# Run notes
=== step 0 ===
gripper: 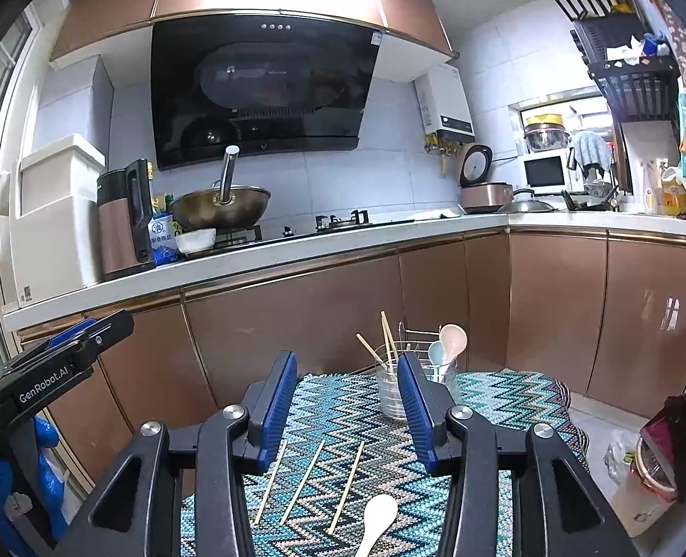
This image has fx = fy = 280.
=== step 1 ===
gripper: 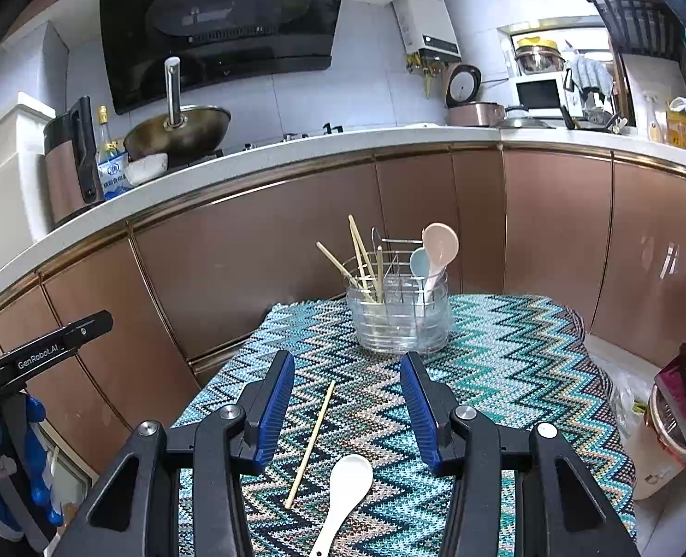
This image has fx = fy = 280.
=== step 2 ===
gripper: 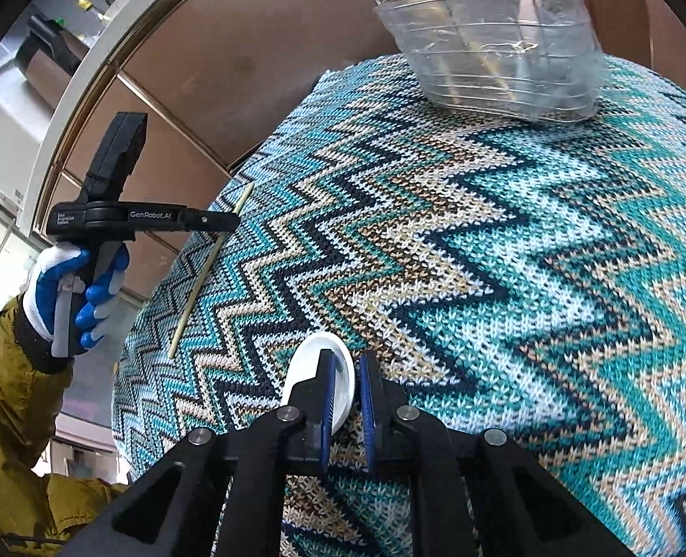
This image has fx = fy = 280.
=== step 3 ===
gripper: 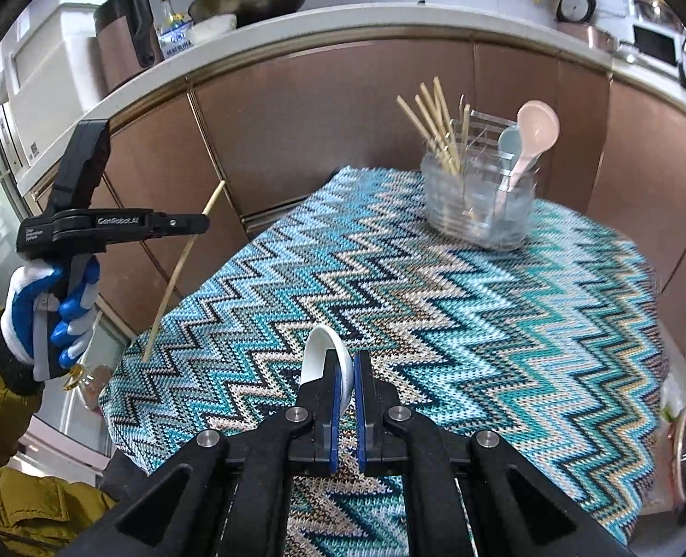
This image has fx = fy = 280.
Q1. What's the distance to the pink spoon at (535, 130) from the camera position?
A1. 20.7 centimeters

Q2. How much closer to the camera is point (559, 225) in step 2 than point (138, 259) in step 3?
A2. 46.9 centimeters

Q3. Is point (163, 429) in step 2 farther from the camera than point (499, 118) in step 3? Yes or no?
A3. No

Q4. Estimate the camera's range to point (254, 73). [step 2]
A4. 33.7 centimeters

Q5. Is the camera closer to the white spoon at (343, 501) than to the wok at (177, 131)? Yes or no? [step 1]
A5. Yes

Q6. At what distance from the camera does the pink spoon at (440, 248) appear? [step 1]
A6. 33.5 centimeters

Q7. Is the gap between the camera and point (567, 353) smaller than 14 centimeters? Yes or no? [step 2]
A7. Yes

